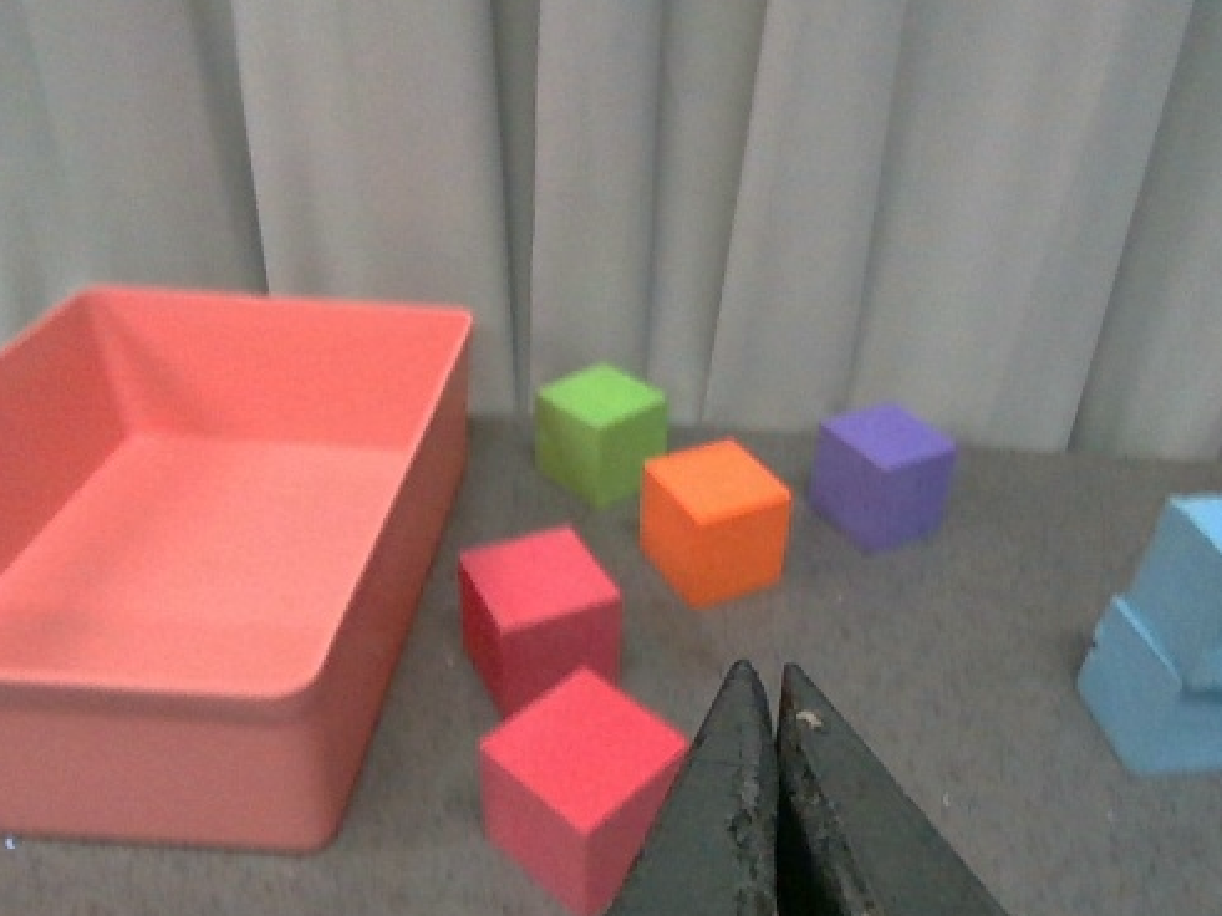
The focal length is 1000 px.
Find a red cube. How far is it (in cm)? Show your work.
Location: (581, 785)
Edges: (516, 863), (631, 697)
Span in pixels = √((631 - 516)² + (863 - 697)²) = 202 px
True span ≈ 8.0 cm
Distance from the camera = focal length · true span / span in pixels = 1000 · 8.0 / 202 = 39.6 cm
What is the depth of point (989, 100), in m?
0.59
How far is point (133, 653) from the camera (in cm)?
49.0
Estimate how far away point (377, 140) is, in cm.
61.2
